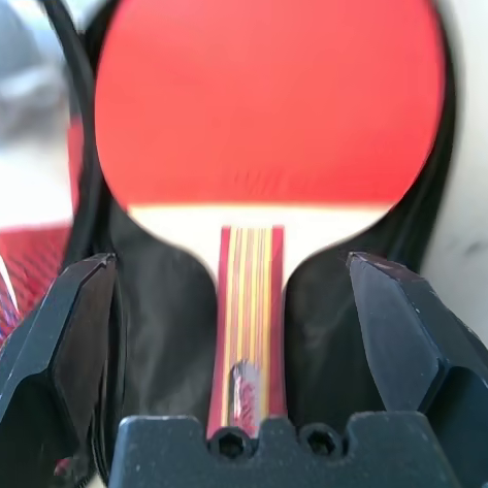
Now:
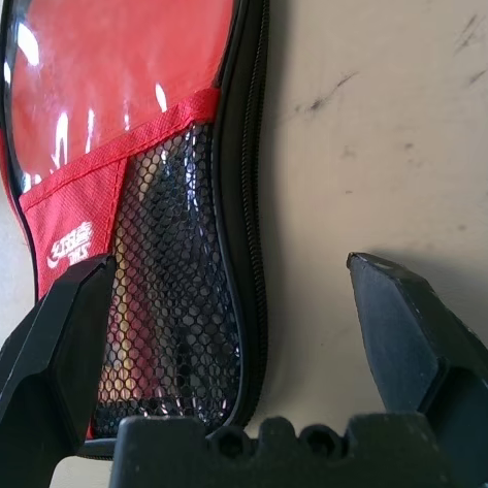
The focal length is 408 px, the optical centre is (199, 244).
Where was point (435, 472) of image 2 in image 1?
on the gripper
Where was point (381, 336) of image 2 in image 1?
on the gripper
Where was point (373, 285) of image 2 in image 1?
on the gripper
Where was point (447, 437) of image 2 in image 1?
on the gripper
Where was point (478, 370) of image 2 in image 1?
on the gripper
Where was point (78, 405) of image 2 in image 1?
on the gripper
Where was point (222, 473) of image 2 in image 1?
on the gripper
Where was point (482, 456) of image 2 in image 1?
on the gripper
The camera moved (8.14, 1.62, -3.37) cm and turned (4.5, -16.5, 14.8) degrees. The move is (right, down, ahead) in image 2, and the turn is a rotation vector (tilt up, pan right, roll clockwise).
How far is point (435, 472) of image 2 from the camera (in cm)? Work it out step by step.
In image 1: it moves with the camera, so can't triangulate
Depth by eye ≈ 5.3 cm
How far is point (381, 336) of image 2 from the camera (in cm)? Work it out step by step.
In image 1: it moves with the camera, so can't triangulate
Depth by eye ≈ 9.9 cm
